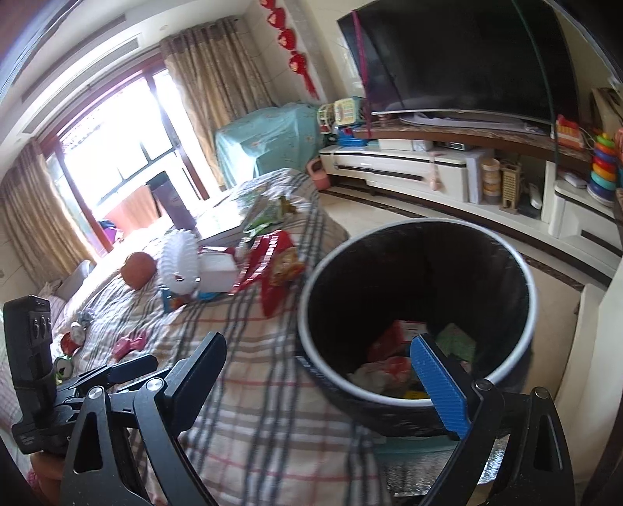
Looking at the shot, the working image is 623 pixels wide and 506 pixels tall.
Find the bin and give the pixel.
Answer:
(412, 396)

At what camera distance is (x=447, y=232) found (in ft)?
0.756

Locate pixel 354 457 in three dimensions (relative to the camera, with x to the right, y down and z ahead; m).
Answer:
(0.028, 0.141, 0.136)

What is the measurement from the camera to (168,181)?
522 mm

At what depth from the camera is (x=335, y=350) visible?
0.207m

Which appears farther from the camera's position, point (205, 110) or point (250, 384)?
point (205, 110)

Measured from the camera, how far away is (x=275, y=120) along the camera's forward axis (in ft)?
5.604

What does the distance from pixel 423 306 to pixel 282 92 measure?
2.741m

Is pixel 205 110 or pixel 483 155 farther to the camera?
pixel 205 110

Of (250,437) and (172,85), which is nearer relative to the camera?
(250,437)

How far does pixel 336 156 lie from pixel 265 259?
1540mm

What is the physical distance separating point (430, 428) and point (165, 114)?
2.957 m

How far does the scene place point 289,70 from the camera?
1.783m

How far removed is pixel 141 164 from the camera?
284.4cm

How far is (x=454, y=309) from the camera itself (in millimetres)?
261

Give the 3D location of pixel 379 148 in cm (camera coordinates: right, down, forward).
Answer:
(36.3, -68.7, 123.4)

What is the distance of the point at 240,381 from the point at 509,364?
213 millimetres

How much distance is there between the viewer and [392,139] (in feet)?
3.651
